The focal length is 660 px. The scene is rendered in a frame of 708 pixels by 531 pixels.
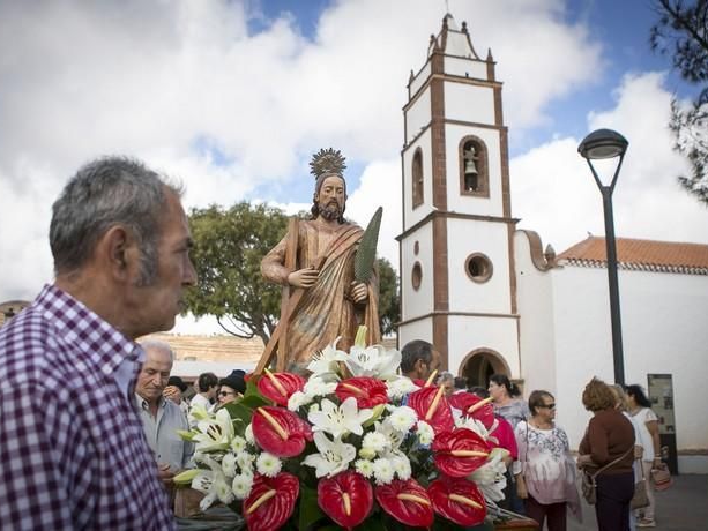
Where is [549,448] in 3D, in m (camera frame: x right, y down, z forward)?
(1.70, 1.59, 5.68)

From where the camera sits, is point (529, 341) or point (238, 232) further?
point (238, 232)

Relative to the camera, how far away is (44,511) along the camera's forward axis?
41.7 inches

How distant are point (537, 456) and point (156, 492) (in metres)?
4.84

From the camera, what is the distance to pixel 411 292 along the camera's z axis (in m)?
23.9

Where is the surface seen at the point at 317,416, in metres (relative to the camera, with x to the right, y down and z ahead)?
(-0.10, 0.41, 1.79)

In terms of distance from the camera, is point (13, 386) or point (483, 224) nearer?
point (13, 386)

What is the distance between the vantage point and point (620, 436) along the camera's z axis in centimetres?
547

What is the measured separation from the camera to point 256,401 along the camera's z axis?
6.87 feet

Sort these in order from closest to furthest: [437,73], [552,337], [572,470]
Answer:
[572,470] → [552,337] → [437,73]

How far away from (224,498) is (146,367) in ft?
7.49

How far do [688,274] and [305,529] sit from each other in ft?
73.4

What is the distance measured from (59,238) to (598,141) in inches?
261

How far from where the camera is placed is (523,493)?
556cm

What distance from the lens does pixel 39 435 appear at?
1069mm

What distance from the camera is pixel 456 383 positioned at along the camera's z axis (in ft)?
25.2

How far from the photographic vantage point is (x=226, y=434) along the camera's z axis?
75.4 inches

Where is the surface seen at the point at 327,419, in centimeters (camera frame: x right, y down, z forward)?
(-7, 42, 179)

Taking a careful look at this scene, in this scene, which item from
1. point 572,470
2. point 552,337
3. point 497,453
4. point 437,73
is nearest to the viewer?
point 497,453

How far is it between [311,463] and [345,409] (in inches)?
6.7

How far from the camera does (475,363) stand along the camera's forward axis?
79.9 ft

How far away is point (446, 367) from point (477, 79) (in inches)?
473

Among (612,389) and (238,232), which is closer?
(612,389)
